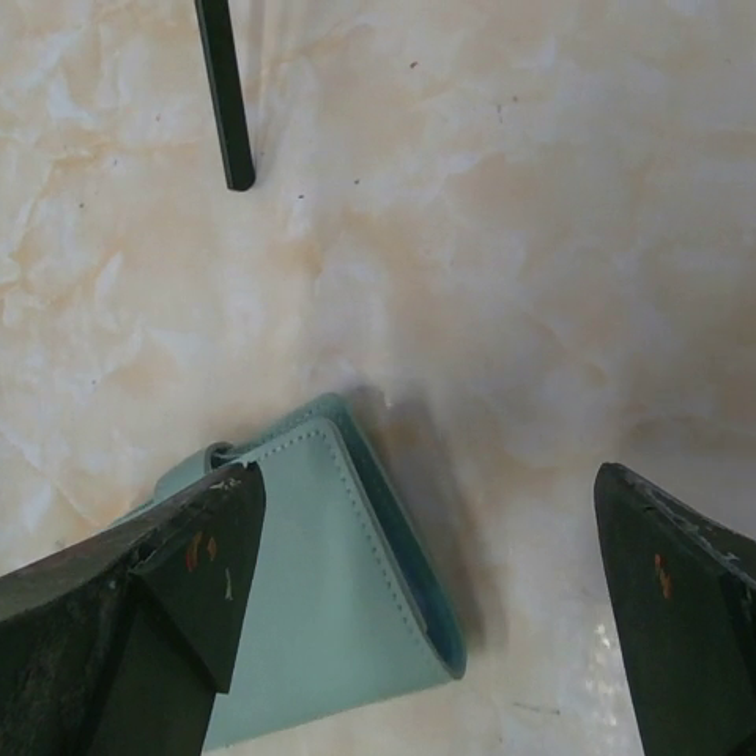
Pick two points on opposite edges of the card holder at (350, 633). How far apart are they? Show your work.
Physical size ≈ 7.6 cm
Edge pixels: (260, 436), (340, 711)
Size in pixels = sqrt((340 - 260)^2 + (711 - 436)^2) = 286 px
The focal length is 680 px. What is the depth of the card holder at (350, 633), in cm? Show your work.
Distance from the camera = focal length * physical size / size in pixels = 680 * 7.6 / 286 = 18.1 cm
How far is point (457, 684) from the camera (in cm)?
18.0
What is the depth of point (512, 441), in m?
0.169
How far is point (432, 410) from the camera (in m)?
0.178
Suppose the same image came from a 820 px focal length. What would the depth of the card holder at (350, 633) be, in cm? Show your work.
Distance from the camera = focal length * physical size / size in pixels = 820 * 7.6 / 286 = 21.8 cm
